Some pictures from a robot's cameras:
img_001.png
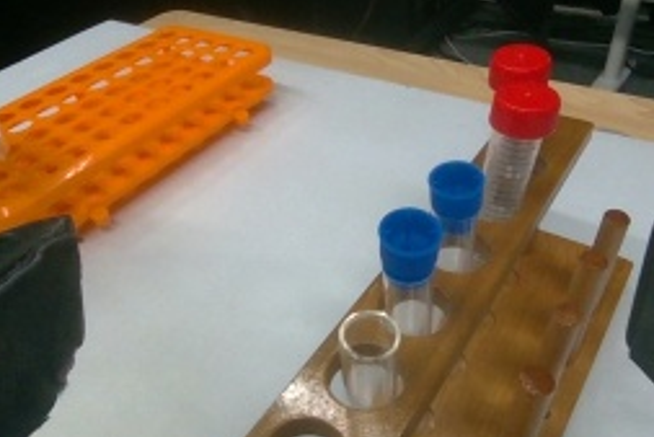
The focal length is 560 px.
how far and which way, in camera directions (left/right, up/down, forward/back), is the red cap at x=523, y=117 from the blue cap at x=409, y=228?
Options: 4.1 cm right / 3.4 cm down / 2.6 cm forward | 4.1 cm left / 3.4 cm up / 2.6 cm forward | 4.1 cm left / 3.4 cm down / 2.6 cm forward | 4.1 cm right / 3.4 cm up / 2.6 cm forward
4.1 cm right / 3.4 cm up / 2.6 cm forward
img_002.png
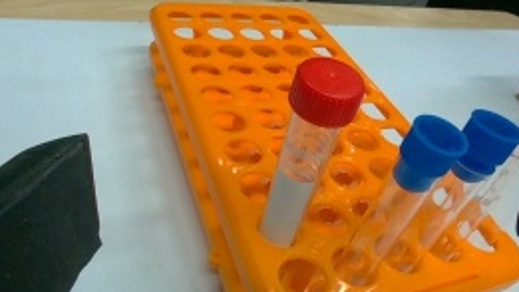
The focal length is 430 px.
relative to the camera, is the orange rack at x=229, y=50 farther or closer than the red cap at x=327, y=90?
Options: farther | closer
farther
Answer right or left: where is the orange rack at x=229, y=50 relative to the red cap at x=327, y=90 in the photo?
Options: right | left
left
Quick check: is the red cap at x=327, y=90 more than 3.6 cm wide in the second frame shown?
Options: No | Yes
No
